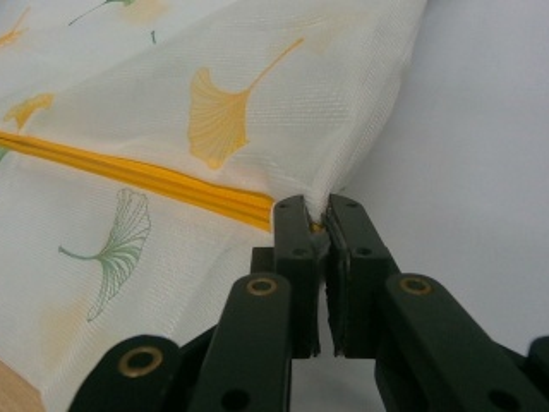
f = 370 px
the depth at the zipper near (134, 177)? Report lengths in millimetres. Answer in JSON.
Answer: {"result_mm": 194}
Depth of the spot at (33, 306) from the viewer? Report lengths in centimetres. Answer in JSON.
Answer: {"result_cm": 19.0}
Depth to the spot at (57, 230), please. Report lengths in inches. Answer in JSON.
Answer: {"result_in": 8.0}
